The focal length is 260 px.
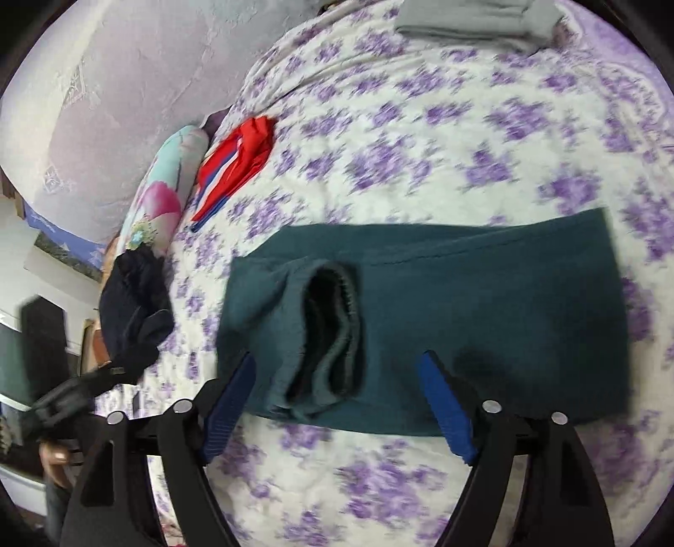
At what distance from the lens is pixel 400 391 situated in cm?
14.7

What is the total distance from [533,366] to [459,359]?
0.046 metres

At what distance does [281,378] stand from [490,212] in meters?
0.188

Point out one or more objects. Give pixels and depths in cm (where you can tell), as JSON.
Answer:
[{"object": "floral pillow", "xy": [168, 185], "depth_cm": 48.2}, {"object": "purple-flowered bedspread", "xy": [442, 139], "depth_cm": 19.8}, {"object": "dark navy garment", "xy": [135, 311], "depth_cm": 36.0}, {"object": "grey folded garment", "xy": [471, 21]}, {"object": "dark teal pants", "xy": [484, 319], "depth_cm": 13.3}]

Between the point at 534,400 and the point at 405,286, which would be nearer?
the point at 534,400

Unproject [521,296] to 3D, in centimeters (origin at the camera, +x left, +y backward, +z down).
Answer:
(-10.6, -12.3, 0.7)

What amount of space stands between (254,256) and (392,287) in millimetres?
161

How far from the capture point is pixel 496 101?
0.175 m

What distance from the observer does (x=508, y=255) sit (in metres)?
0.134

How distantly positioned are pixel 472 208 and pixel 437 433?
0.151 m

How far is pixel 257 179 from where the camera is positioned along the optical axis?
0.361m

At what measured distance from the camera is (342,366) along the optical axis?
0.168 m

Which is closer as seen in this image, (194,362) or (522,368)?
(522,368)

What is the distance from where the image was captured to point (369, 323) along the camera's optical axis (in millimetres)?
174

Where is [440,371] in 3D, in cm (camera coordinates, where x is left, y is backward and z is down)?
(-3.8, -8.8, 3.3)

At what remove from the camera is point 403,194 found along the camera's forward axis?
20.2cm

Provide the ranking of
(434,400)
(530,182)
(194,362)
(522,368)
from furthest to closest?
(194,362), (530,182), (522,368), (434,400)

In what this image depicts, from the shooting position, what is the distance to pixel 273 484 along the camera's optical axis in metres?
0.168
